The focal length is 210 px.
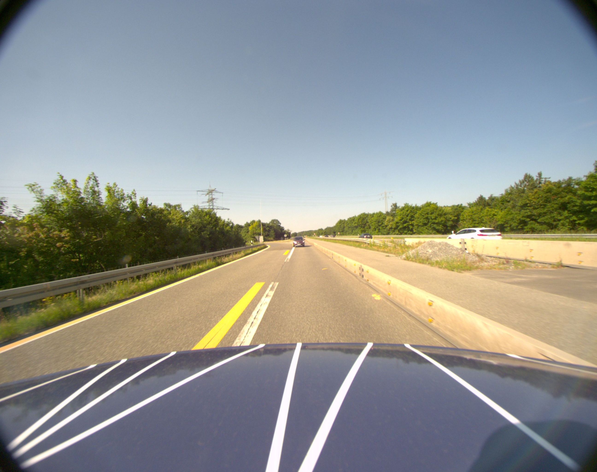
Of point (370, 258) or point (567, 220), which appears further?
point (567, 220)

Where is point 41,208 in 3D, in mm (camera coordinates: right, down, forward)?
(-11396, -1303, 9260)

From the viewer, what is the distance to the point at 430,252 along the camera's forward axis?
1101 cm

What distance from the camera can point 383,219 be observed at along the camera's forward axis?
6557cm

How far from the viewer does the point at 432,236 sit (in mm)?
34922

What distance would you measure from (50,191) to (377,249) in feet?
70.4

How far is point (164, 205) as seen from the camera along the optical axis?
71.1 feet

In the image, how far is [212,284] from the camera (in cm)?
780

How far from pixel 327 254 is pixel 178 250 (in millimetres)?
11285

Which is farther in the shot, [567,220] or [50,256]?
[567,220]

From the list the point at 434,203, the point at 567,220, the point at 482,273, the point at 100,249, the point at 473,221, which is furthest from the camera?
the point at 434,203

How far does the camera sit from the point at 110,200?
1193cm

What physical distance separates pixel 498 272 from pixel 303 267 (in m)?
7.72

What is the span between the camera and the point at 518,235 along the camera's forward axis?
14116 mm

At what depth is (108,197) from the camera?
11704 mm

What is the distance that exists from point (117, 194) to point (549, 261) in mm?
20637

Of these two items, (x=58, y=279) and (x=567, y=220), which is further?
(x=567, y=220)

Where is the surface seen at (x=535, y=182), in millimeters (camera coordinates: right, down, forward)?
(42173, -9983, 37518)

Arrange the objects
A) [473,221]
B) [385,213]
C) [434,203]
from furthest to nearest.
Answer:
[385,213]
[434,203]
[473,221]

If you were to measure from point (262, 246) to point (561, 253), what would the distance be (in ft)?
92.4

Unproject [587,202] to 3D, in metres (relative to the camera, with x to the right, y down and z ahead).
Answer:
(26.42, -3.29, 19.23)

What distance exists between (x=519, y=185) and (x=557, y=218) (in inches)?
970

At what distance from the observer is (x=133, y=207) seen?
1286cm
